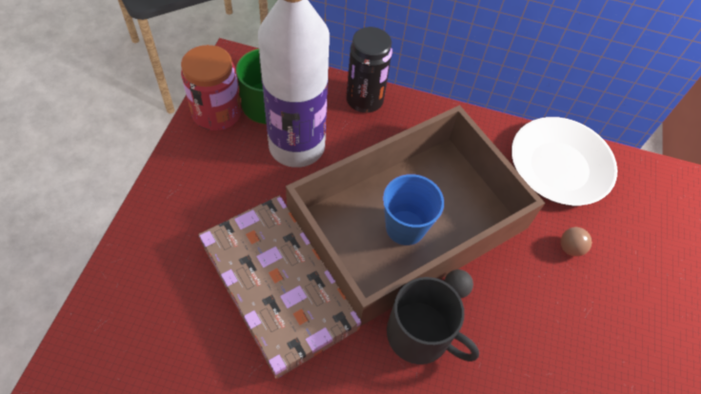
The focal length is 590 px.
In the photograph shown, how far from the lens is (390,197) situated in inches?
32.54

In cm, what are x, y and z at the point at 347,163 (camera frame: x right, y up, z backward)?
(-0.5, 4.8, -82.7)

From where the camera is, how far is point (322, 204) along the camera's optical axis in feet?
2.867

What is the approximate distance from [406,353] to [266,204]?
282 mm

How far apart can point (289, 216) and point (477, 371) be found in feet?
1.076

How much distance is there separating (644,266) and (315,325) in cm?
49.3

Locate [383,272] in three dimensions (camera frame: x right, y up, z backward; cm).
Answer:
(4.6, -10.6, -82.3)

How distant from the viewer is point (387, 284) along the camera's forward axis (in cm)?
81.5

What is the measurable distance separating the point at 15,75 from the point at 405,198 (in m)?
1.871

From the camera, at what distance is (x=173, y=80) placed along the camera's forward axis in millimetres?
2175

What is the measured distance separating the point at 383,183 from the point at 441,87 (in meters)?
0.674

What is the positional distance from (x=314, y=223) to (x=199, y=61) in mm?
296

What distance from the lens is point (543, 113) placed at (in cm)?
146.9

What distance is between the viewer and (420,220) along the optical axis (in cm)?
86.5

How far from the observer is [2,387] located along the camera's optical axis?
1.596 metres

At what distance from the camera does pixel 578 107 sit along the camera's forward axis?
141.6 cm

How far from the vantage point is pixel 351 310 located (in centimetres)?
76.1

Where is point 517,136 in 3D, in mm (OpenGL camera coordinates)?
(269, 97, -936)
